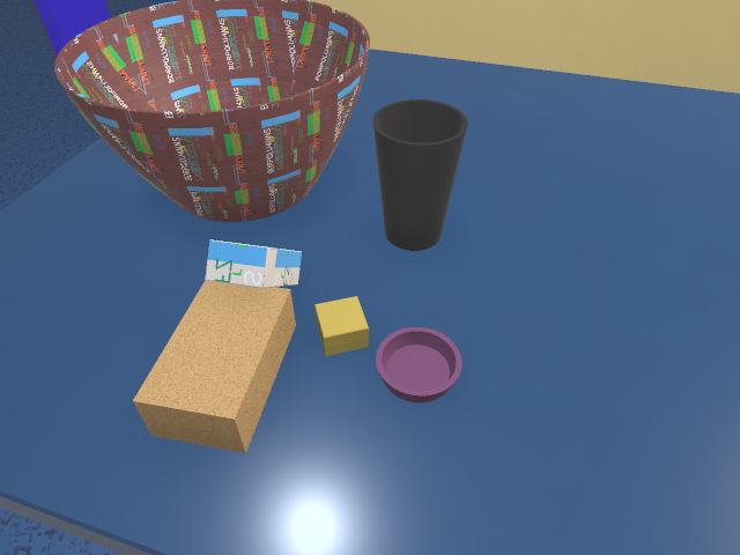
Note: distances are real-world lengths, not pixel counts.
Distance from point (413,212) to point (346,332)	0.12 m
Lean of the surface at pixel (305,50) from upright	20°
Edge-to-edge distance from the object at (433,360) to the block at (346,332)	0.01 m
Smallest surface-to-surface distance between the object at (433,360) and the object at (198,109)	0.16 m
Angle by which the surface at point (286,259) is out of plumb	0°
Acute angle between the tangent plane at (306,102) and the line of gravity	9°
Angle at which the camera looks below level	44°
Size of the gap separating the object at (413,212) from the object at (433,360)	0.10 m
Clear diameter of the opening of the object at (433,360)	0.05 m
